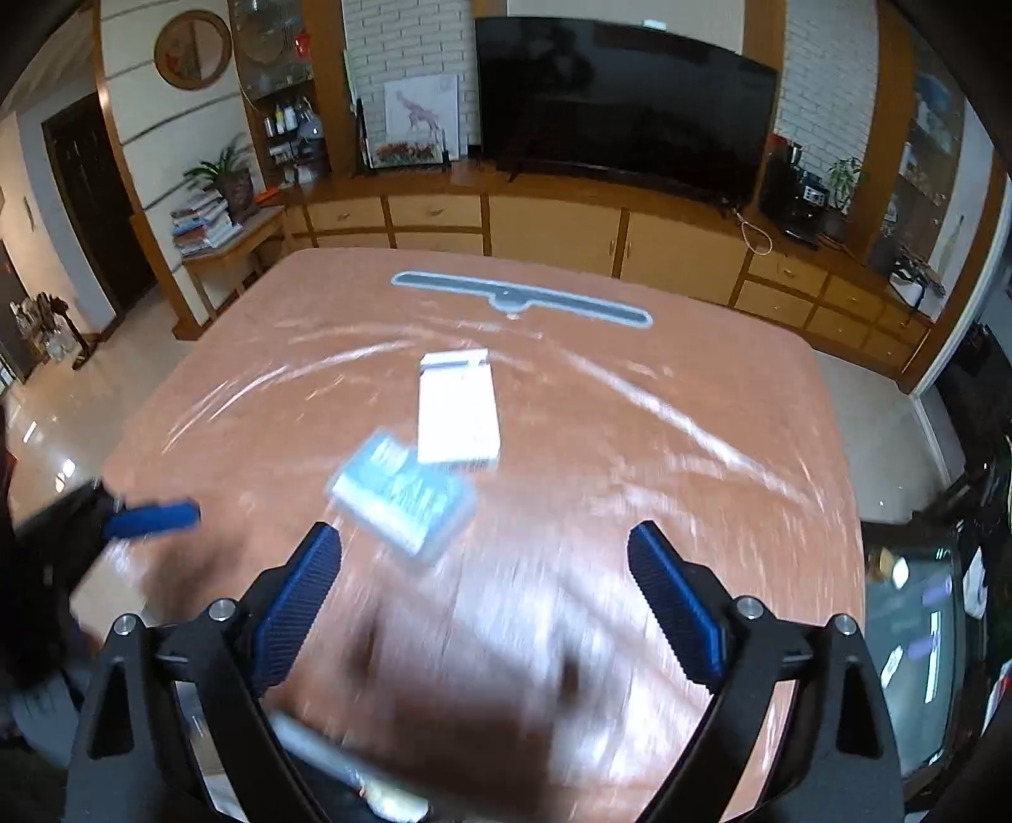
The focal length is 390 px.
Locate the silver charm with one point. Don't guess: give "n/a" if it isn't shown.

n/a

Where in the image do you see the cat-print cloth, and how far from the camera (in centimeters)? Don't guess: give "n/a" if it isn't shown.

n/a

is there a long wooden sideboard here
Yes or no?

Yes

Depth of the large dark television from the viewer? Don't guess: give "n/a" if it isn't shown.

113.4cm

